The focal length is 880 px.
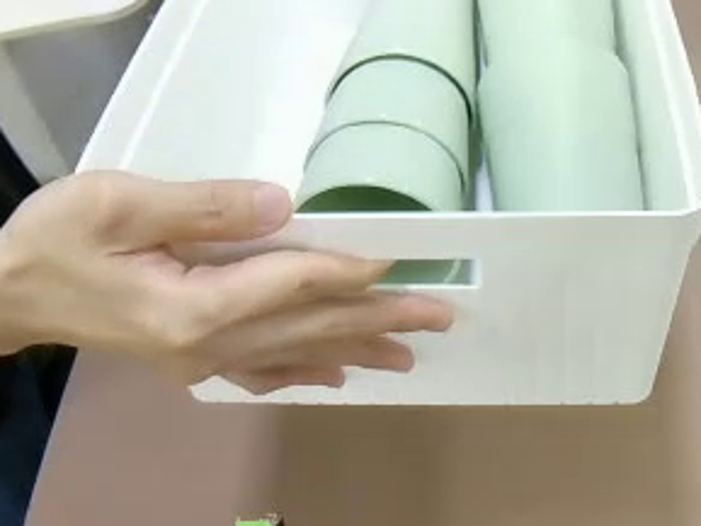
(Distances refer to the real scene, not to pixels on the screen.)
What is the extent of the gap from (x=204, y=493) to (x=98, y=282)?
1.123 feet

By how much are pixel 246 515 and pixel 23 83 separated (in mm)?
1823

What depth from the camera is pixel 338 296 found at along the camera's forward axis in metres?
0.333

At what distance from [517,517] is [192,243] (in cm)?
33.4

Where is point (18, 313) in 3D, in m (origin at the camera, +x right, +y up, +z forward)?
(-0.132, -0.020, 0.333)

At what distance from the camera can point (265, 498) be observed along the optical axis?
606 millimetres

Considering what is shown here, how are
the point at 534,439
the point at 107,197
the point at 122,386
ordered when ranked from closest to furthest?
1. the point at 107,197
2. the point at 534,439
3. the point at 122,386

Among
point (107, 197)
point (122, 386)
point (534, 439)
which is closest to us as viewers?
point (107, 197)

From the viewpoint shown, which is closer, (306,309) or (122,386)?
(306,309)

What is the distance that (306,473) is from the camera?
61.1 centimetres

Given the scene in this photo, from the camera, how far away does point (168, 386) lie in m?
0.690

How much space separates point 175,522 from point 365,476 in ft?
0.465

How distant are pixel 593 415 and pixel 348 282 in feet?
1.076

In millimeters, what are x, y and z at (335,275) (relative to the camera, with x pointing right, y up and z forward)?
(-5, -4, 323)

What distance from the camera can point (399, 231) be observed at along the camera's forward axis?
0.318 meters

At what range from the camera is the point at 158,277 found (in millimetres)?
313

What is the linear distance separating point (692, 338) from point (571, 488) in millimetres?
152

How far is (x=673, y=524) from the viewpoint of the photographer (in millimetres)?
524

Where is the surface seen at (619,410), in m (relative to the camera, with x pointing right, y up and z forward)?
(0.186, -0.104, 0.587)

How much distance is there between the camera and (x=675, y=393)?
0.585 metres

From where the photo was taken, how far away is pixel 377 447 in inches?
24.15

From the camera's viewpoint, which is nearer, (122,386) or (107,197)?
(107,197)
